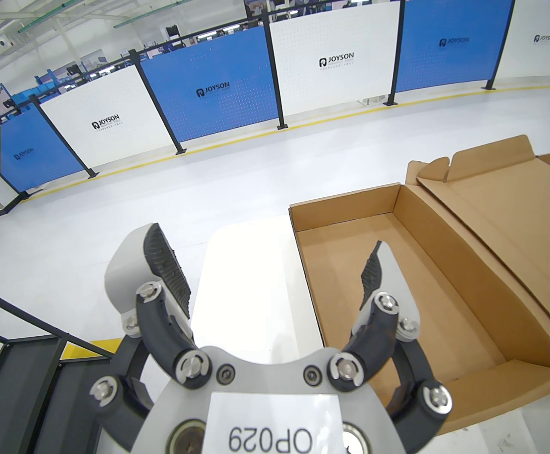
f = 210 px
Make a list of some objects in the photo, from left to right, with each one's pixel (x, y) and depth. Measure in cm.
white partition panel: [113, 117], 233.6 cm
blue partition panel: [224, 83], 224.8 cm
white partition panel: [325, 59], 220.8 cm

